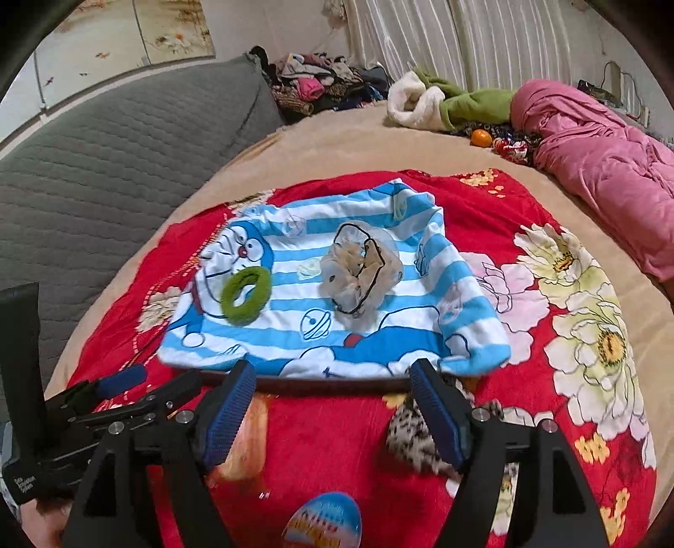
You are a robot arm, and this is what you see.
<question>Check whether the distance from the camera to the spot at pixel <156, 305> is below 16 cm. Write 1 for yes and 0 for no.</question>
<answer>0</answer>
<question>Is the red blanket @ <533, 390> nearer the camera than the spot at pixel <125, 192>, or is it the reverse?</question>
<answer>red blanket @ <533, 390></answer>
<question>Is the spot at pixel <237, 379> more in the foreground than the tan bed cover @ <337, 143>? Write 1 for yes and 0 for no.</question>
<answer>1</answer>
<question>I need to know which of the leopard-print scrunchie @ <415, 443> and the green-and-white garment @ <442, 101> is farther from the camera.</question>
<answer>green-and-white garment</answer>
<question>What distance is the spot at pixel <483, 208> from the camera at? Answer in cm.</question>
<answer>29.9</answer>
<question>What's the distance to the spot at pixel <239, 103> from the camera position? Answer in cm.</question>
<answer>100.3</answer>
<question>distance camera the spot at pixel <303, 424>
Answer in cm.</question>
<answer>19.8</answer>
